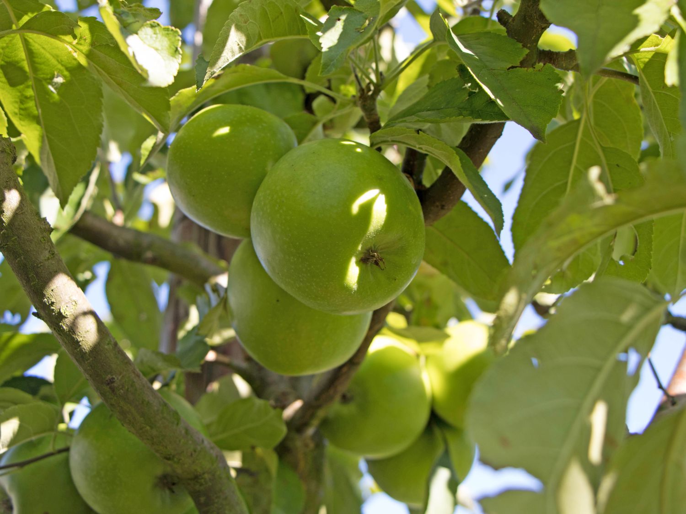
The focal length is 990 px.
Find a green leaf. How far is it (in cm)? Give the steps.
Location: (226, 85)
Endpoints: (171, 104), (324, 87)
Apparent span = √((324 - 171)² + (104 - 87)²) = 154 px
Physical span ≈ 7.3 cm
Distance from the camera = focal length × physical span / apparent span = 990 × 7.3 / 154 = 46.9 cm
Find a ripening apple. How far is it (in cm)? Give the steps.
Location: (338, 227)
Endpoints: (278, 162), (399, 293)
Apparent span = √((399 - 278)² + (293 - 162)²) = 178 px
Physical span ≈ 7.5 cm
Distance from the camera = focal length × physical span / apparent span = 990 × 7.5 / 178 = 41.7 cm
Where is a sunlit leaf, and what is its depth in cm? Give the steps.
Location: (449, 161)
Endpoints: (392, 127), (501, 206)
Apparent span = √((501 - 392)² + (206 - 127)²) = 135 px
Physical span ≈ 5.6 cm
Distance from the camera = focal length × physical span / apparent span = 990 × 5.6 / 135 = 41.1 cm
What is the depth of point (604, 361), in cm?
32.4
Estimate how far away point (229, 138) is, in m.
0.467
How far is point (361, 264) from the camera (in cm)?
42.3
